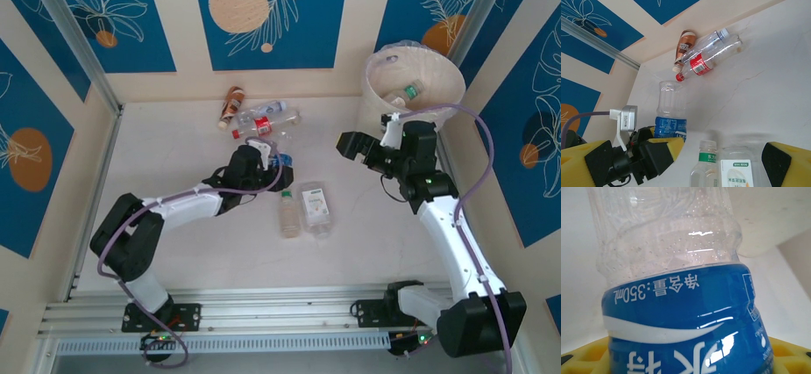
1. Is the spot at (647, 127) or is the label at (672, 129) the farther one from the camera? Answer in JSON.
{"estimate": "spot at (647, 127)"}
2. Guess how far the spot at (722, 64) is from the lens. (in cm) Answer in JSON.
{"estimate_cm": 47.7}
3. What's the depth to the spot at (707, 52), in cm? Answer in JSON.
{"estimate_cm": 47.7}
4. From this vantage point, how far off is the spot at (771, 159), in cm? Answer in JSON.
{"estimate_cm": 8.5}
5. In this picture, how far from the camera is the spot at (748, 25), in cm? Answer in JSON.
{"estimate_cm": 46.8}
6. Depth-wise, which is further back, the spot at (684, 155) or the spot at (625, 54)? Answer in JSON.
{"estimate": "spot at (625, 54)"}
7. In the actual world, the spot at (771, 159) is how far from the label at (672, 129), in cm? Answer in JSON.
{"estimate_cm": 20.8}
